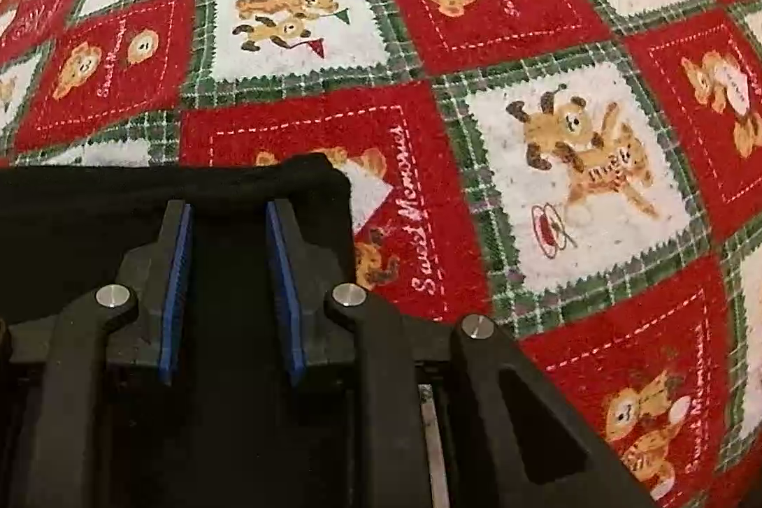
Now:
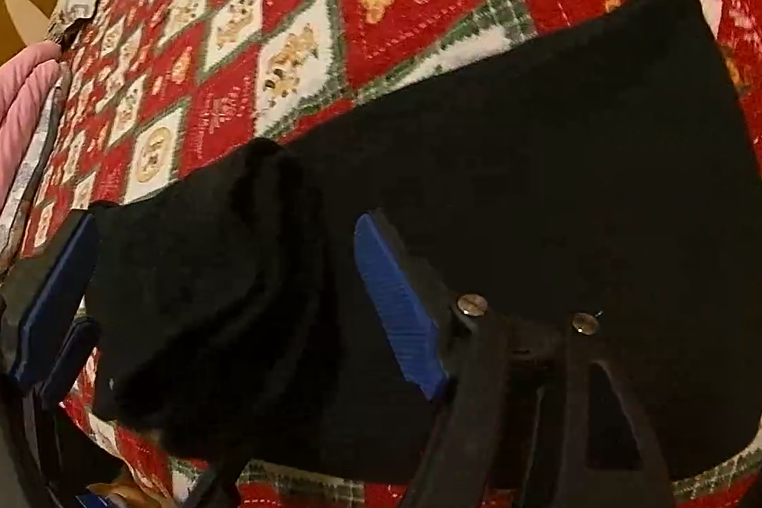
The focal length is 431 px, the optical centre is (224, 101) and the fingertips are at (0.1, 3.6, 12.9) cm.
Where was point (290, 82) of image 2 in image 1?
out of view
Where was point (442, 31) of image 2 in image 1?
[98, 128]
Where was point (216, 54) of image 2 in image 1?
out of view
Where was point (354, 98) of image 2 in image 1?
[13, 160]
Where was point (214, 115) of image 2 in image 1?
out of view
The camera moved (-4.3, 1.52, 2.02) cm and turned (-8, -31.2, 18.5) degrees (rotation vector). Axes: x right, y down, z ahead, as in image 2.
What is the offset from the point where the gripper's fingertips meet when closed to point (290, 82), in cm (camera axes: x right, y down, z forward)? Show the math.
In image 1: out of view, so can't triangulate
Depth by eye ≈ 25.7 cm
Right of the camera = (x − centre x) × depth ÷ focal length = (290 − 224) × 25.7 ÷ 431 = 3.9 cm
Down from the camera = (y − centre y) × depth ÷ focal length = (82 − 101) × 25.7 ÷ 431 = -1.1 cm
From the fingertips = (right, down, depth) − fingertips = (3.9, -1.1, 25.7) − (0.1, 3.6, 12.9) = (3.8, -4.7, 12.8) cm
If I closed now, would that point be between the fingertips? no
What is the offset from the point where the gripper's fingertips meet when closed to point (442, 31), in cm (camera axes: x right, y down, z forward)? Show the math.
In image 1: (98, 128)
Lens distortion: too large to triangulate
Depth by eye ≈ 16.1 cm
Right of the camera ≈ 9.1 cm
Down from the camera ≈ -2.9 cm
From the fingertips = (right, down, depth) − fingertips = (9.1, -2.9, 16.1) − (0.1, 3.6, 12.9) = (9.0, -6.5, 3.2) cm
If I closed now, would that point be between the fingertips? no
